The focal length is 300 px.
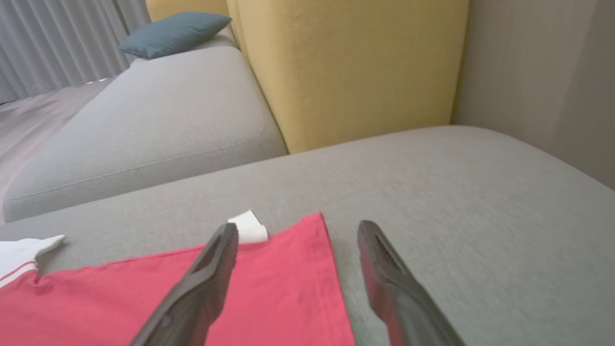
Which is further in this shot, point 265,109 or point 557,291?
point 265,109

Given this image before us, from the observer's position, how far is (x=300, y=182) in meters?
0.342

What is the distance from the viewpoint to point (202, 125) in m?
0.600

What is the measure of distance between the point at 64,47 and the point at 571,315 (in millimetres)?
4126

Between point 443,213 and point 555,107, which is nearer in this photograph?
point 443,213

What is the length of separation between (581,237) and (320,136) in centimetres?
37.7

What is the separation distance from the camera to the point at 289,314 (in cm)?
19.3

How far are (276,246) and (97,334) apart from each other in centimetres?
14.3

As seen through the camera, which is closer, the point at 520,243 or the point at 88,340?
the point at 88,340

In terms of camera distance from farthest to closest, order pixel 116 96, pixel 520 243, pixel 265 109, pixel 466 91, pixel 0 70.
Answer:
pixel 0 70 > pixel 116 96 > pixel 265 109 > pixel 466 91 > pixel 520 243

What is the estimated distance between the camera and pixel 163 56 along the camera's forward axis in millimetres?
1437

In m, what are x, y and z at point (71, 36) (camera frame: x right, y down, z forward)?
(-2.383, -1.387, 2.997)

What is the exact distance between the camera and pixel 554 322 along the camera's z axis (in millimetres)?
178

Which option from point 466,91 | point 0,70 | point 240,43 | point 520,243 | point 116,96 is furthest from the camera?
point 0,70

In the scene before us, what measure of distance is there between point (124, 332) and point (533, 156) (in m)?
0.447

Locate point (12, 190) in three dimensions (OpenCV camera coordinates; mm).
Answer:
(-552, 30, 518)

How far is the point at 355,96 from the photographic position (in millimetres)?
509

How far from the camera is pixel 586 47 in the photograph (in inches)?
14.56

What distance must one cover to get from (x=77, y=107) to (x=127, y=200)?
2651mm

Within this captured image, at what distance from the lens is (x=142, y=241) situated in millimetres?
277

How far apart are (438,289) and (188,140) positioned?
1.655 ft

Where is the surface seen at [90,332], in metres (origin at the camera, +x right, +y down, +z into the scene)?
(-0.155, 0.113, 0.192)

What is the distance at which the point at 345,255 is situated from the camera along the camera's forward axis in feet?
0.778
